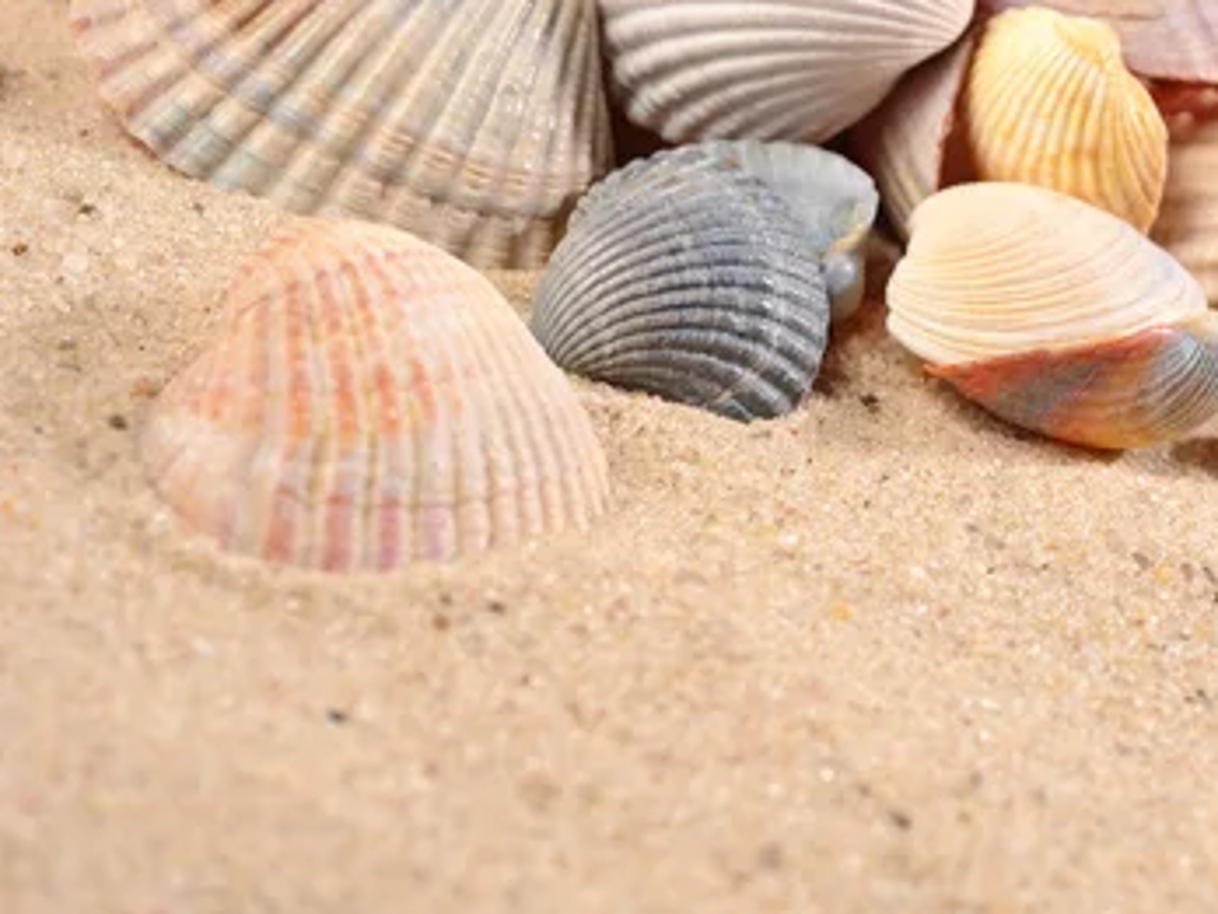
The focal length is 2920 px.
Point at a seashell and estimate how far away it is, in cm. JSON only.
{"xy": [365, 64], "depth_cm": 23.2}
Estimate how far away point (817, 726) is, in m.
0.193
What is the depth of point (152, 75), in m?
0.233
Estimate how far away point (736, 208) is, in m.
0.226
